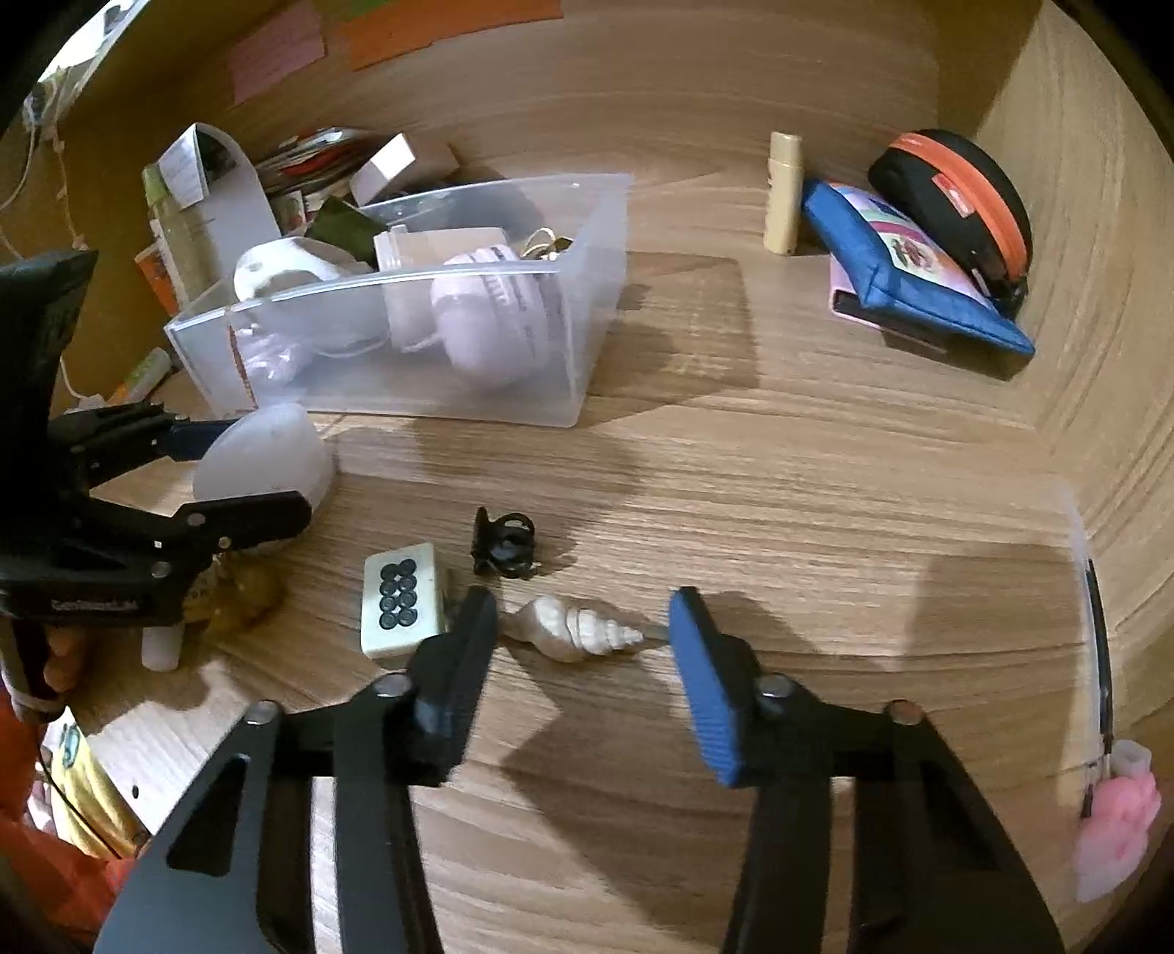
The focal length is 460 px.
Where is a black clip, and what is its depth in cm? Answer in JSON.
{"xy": [503, 544], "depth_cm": 13.7}
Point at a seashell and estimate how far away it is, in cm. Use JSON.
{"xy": [564, 630], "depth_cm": 11.4}
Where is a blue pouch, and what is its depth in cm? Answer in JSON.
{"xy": [899, 273], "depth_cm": 16.4}
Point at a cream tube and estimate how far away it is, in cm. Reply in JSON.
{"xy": [784, 164], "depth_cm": 23.9}
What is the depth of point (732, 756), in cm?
6.1
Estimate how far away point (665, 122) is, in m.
0.275
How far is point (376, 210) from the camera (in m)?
0.258
